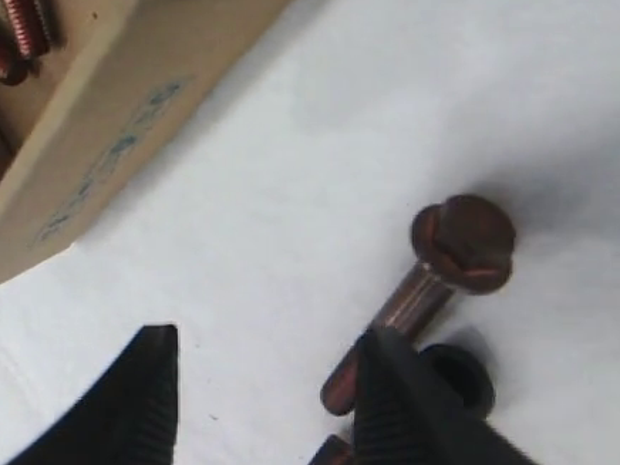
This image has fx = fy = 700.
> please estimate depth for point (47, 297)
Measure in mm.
263
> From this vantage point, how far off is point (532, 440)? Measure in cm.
15.7
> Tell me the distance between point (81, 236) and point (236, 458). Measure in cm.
8.7
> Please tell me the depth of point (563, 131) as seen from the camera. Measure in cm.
12.6
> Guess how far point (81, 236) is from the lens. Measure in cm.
23.4
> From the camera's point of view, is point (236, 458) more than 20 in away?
No
